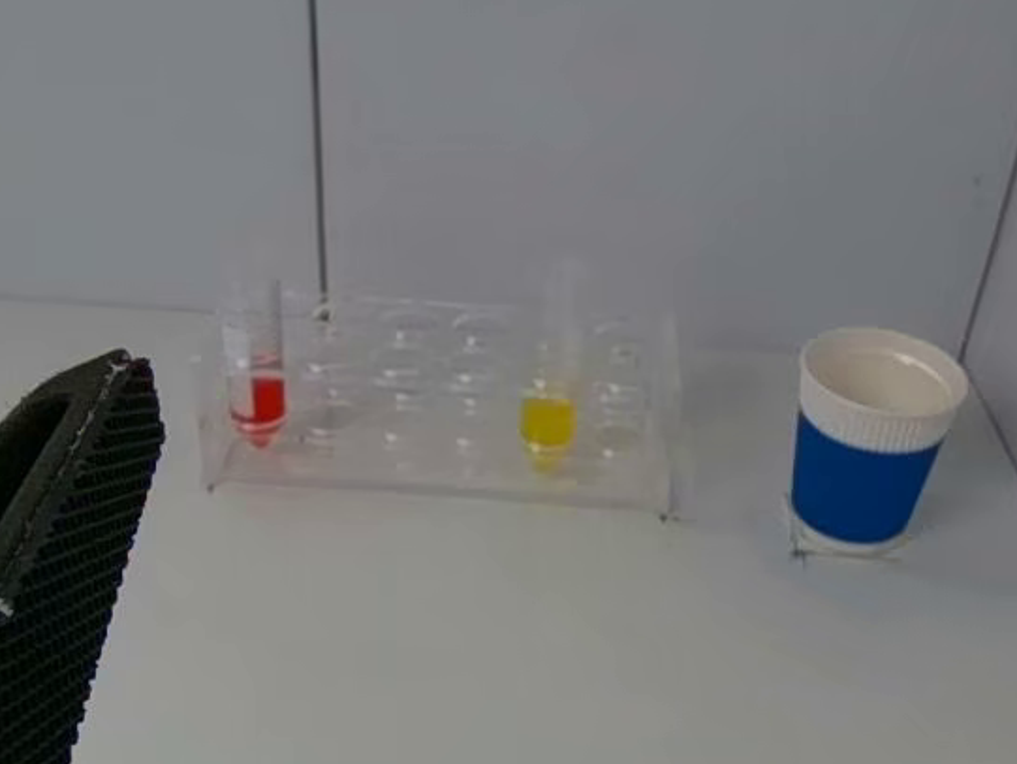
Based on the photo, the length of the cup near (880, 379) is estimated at 11 cm.
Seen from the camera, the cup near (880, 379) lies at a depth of 58 cm.
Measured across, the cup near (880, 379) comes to 6 cm.
